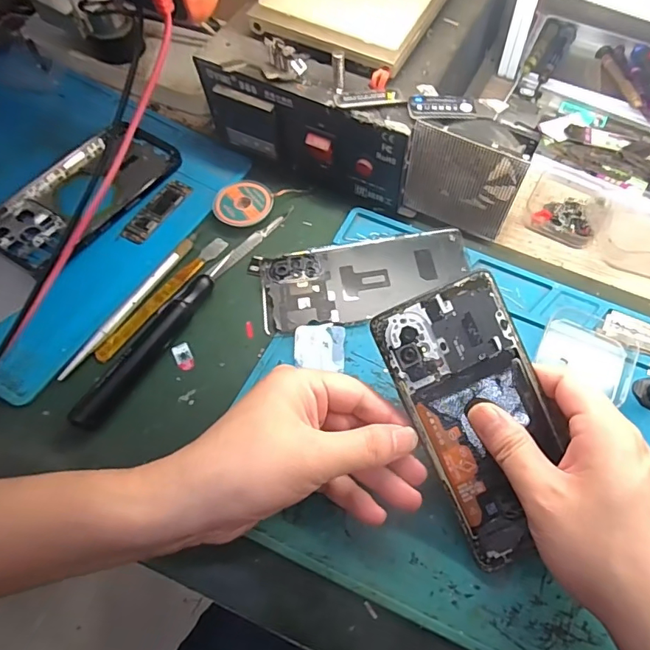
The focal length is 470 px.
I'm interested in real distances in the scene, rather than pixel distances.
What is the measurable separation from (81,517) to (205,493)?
0.052 m

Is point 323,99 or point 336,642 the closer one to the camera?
point 336,642

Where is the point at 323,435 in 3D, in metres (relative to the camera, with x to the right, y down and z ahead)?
(0.001, 0.054, 0.231)

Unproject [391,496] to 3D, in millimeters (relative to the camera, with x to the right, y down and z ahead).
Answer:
(38, 94, 254)

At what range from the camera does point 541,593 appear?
25.1 cm

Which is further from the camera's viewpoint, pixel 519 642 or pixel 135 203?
pixel 135 203

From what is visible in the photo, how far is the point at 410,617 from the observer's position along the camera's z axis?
0.253 m

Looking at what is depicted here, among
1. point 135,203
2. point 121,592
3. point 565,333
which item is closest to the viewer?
point 565,333

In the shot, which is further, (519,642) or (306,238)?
(306,238)

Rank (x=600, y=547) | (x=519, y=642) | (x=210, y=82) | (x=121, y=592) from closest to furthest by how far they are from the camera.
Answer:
1. (x=600, y=547)
2. (x=519, y=642)
3. (x=210, y=82)
4. (x=121, y=592)

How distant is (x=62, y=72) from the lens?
45.5 cm

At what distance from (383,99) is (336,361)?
178mm

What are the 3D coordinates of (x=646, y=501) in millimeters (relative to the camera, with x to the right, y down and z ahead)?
(138, 76, 183)

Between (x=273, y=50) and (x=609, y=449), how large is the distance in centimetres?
30.5

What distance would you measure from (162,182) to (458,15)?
0.876ft

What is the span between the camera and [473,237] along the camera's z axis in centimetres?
36.4

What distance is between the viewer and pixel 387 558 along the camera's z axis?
266 mm

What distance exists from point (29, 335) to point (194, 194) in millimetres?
154

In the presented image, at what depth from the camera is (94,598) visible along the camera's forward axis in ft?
3.080

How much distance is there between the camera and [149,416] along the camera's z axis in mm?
320

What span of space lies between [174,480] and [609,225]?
1.172ft

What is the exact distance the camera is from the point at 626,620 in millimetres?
171

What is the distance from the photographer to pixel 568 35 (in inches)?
17.89
